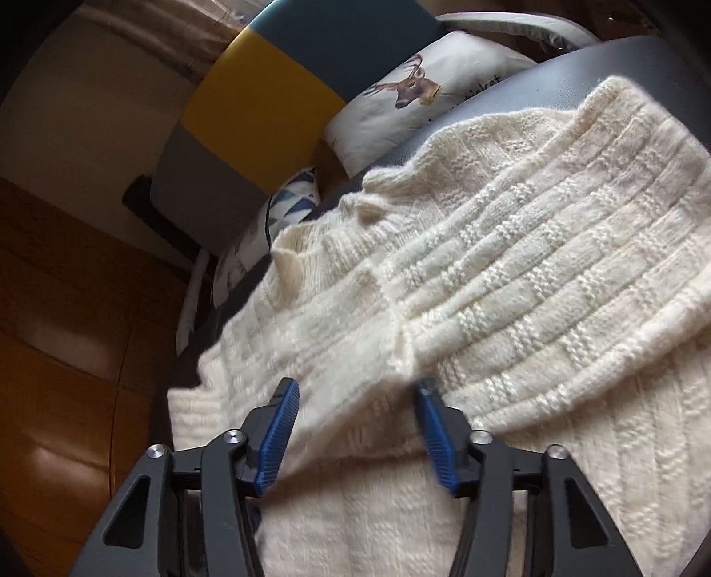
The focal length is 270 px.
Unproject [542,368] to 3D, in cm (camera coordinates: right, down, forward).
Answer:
(7.3, 2.2, 8.5)

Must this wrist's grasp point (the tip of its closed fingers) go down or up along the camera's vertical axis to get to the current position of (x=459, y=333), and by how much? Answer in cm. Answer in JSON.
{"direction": "up", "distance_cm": 2.6}

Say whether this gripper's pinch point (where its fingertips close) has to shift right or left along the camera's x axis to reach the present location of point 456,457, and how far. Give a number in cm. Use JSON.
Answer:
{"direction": "right", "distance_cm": 2.9}

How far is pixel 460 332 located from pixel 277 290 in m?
0.173

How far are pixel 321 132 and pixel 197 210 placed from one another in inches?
20.89

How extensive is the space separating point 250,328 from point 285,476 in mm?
150

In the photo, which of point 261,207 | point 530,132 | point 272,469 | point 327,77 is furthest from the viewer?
point 261,207

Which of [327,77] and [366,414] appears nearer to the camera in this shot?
[366,414]

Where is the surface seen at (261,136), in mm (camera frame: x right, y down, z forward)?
(-270, -507, 643)

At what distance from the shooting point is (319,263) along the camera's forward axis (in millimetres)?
222

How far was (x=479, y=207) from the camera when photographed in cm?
12.8

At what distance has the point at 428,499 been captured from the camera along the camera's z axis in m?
0.103

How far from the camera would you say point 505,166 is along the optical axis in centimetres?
12.7

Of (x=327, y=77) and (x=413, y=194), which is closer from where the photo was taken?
(x=413, y=194)

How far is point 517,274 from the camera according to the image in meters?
0.104

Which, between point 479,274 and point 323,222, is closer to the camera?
point 479,274

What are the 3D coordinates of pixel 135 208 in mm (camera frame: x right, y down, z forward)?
(-955, -448, 845)

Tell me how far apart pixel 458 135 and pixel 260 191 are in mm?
786

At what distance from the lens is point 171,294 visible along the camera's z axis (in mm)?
1263

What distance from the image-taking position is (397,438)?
11.8cm

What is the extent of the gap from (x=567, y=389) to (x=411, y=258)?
4.33 inches

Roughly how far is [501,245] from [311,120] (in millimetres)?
731

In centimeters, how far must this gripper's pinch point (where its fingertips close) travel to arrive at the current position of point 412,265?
7.4

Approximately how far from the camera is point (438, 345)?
12.1 centimetres

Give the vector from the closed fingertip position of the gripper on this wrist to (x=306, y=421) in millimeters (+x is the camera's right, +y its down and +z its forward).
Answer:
(-26, 23, 7)

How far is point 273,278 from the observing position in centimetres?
24.6

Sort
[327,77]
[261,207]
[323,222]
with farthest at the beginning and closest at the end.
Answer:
[261,207]
[327,77]
[323,222]
